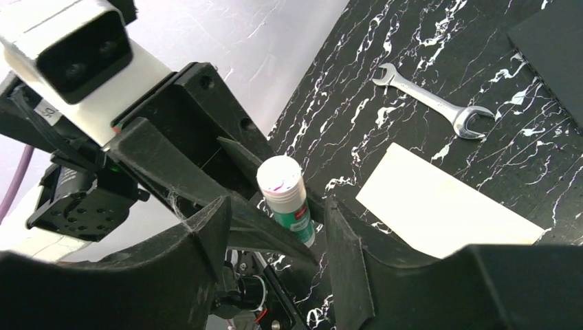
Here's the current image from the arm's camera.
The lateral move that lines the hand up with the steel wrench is 24 cm to the right.
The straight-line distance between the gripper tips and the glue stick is 2 cm.
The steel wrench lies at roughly 41 cm from the camera.
